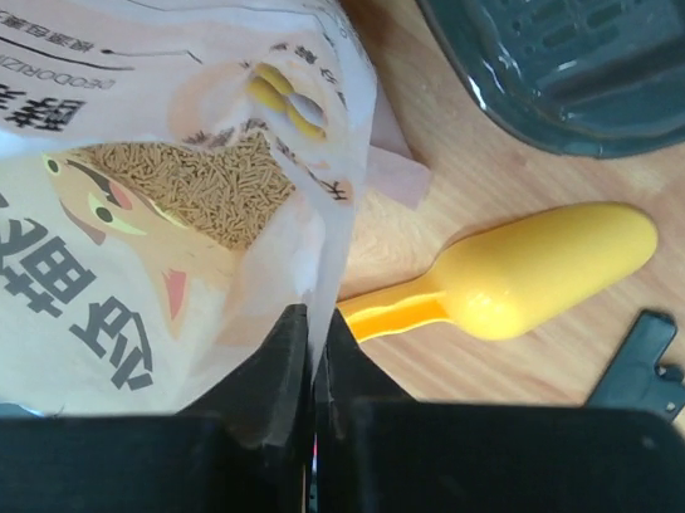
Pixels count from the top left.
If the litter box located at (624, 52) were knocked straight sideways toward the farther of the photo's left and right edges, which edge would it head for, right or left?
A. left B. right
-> A
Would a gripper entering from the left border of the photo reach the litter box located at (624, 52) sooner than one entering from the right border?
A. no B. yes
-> A
